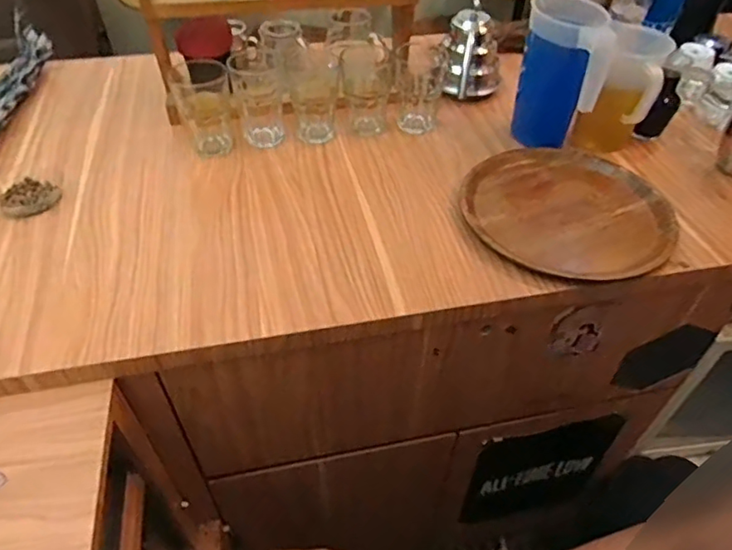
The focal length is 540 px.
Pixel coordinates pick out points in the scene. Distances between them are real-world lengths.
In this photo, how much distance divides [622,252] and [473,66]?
0.47 meters

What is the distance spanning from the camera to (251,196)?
2.639 ft

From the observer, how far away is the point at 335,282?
69.1 cm

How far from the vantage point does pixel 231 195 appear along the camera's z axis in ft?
2.65

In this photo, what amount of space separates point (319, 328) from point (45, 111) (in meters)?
0.68

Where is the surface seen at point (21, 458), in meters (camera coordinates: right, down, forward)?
(-0.348, 0.185, 0.549)

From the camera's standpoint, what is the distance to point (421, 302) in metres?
0.67

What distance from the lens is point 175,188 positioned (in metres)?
0.82

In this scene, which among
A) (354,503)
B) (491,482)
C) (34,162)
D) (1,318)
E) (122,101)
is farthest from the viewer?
(354,503)

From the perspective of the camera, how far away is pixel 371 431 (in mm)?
853

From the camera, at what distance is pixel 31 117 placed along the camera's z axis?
92.8 cm

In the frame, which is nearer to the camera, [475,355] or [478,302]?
[478,302]

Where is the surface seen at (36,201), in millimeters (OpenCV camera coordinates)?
(-474, -106, 781)

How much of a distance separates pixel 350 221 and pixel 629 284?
377 millimetres

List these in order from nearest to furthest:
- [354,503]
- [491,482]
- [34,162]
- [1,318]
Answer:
[1,318] → [34,162] → [491,482] → [354,503]

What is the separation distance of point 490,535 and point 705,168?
0.99m

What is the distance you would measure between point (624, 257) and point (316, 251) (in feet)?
1.31

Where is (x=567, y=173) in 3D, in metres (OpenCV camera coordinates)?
(0.307, -0.155, 0.829)

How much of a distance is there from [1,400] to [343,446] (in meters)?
0.47

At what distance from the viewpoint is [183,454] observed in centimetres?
76.4

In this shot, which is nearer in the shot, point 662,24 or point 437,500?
point 662,24

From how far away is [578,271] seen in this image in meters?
0.68

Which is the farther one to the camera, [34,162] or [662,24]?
[662,24]
